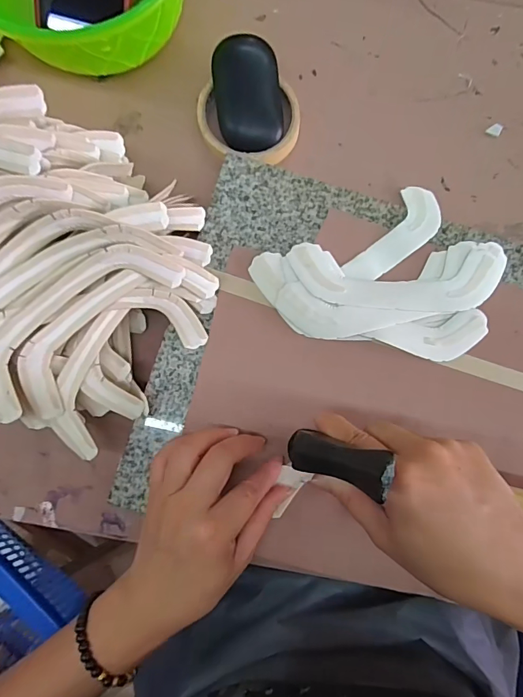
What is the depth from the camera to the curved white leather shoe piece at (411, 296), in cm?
33.3
